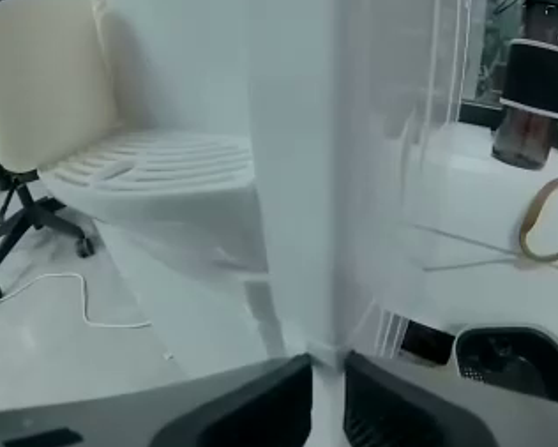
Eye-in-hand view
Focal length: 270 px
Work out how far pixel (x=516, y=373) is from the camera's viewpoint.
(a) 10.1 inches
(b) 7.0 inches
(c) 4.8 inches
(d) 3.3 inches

(a) 10.1 inches

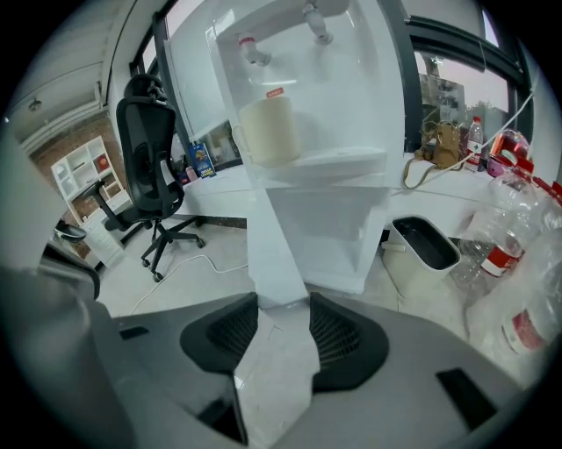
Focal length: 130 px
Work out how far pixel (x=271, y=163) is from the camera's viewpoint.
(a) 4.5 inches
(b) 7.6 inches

(b) 7.6 inches

